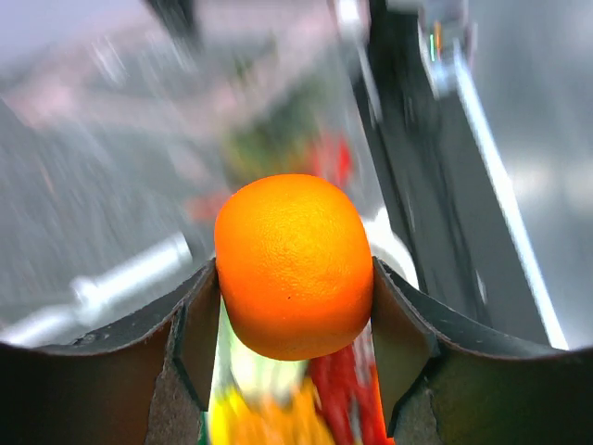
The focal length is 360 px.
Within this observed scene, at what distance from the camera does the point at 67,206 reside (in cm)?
60.9

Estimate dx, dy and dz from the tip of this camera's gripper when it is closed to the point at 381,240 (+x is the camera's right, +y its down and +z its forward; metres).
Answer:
(0.086, -0.001, 0.235)

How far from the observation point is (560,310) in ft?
1.331

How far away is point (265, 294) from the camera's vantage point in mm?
118

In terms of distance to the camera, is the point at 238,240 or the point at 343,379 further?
the point at 343,379

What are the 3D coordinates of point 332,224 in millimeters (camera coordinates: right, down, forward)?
(11, 0, 128)

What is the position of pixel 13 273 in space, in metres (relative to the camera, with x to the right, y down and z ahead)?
(-0.493, 0.084, 0.614)

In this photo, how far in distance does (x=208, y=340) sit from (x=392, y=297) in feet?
0.202

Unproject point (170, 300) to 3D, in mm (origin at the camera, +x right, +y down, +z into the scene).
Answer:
(-37, 21, 101)

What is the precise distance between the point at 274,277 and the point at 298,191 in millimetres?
35

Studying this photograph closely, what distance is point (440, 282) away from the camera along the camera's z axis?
1.452 feet

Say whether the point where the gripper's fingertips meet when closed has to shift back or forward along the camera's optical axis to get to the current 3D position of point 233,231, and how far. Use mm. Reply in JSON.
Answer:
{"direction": "back", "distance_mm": 19}

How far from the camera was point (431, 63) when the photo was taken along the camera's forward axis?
1.608 feet

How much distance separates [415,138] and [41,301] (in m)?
0.636

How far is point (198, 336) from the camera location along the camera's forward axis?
0.359 feet

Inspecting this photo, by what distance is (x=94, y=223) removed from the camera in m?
0.590

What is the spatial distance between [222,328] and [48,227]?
0.404 m

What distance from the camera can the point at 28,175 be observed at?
25.33 inches

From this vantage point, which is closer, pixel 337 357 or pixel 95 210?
pixel 337 357

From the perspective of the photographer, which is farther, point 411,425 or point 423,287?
point 423,287

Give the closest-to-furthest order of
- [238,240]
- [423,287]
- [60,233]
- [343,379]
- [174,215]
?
[238,240] → [343,379] → [423,287] → [174,215] → [60,233]

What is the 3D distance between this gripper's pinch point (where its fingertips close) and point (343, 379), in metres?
0.301

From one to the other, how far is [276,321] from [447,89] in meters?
0.463

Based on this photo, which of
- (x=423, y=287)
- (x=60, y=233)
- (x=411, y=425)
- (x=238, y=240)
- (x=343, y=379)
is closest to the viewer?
(x=411, y=425)

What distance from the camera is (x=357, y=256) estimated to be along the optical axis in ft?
0.419

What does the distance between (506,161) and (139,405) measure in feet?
1.594

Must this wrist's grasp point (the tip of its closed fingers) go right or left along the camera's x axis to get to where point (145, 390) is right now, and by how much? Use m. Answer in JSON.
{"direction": "left", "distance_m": 0.030}
